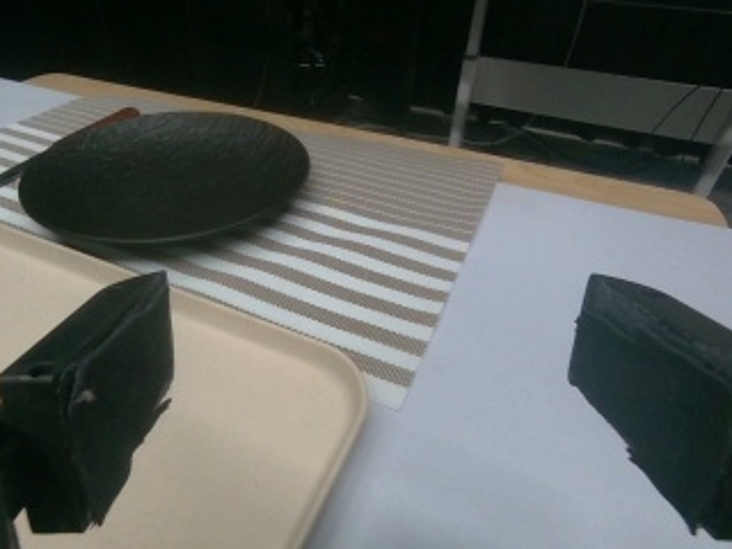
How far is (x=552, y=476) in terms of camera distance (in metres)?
0.214

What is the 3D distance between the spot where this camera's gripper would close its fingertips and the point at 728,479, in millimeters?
68

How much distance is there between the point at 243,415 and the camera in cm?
22.0

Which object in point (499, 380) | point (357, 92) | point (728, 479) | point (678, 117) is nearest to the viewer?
point (728, 479)

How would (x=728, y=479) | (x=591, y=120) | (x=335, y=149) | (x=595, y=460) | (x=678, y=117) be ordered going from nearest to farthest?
(x=728, y=479) < (x=595, y=460) < (x=335, y=149) < (x=678, y=117) < (x=591, y=120)

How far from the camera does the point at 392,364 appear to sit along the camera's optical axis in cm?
25.5

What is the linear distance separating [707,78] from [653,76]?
0.154 metres

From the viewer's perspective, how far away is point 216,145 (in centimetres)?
41.3

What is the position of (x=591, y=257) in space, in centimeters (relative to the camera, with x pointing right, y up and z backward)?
(14.8, 1.1, -34.3)

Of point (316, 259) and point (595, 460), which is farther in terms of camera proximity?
point (316, 259)

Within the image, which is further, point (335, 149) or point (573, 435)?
point (335, 149)

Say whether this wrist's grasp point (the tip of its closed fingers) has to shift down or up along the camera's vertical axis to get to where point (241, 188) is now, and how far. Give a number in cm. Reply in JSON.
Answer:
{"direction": "up", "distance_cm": 7.0}

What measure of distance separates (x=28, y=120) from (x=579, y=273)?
20.42 inches

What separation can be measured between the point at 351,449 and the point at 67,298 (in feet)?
0.598

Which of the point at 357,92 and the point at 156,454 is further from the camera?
the point at 357,92

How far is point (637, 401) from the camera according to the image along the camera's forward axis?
0.266 ft

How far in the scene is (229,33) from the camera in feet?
4.743

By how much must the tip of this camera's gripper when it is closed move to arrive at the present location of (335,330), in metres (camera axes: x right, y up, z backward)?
(-0.016, -0.024, -0.158)

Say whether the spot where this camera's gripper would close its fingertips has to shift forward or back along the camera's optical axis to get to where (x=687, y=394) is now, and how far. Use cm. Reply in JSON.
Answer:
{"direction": "back", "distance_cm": 4.1}

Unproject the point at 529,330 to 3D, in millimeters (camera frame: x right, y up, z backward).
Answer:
(89, -31, -283)

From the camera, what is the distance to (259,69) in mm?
1555

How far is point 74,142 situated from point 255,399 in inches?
11.58

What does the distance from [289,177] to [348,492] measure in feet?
0.773

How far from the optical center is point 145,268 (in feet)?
0.978

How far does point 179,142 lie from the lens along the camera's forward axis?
414 millimetres

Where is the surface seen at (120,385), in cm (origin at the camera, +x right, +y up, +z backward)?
(-3.6, -1.6, -6.9)
